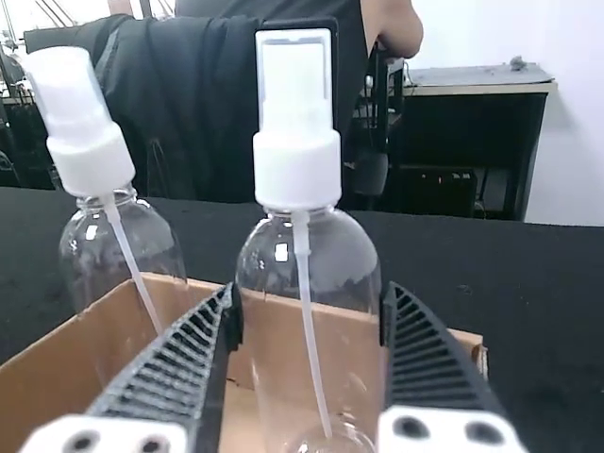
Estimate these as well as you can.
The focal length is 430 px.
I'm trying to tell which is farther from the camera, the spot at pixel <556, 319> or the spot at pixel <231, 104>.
I think the spot at pixel <231, 104>.
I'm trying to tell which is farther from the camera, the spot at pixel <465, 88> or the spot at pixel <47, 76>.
I think the spot at pixel <465, 88>.
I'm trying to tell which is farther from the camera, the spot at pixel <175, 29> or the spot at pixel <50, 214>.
I think the spot at pixel <175, 29>.
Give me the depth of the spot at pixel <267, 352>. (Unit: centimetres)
The depth is 12.7 centimetres.
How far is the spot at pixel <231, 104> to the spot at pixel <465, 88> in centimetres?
115.8 centimetres
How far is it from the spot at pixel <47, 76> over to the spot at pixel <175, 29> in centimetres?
About 47.5 centimetres apart.
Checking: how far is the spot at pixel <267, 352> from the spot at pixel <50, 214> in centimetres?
Around 33.5 centimetres.
